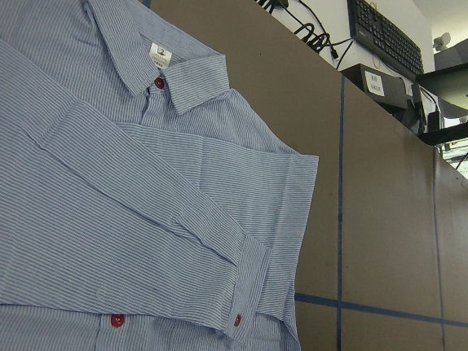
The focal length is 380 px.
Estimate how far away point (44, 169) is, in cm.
31.6
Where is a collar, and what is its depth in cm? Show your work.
Location: (195, 80)
Opposite edges: (94, 18), (212, 97)
Apparent span = √((212 - 94)² + (97 - 18)²) = 142 px
Actual span ≈ 15.3 cm
Distance from the camera = focal length · actual span / apparent span = 380 · 15.3 / 142 = 40.9 cm
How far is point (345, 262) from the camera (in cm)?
59.6
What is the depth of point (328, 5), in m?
0.937
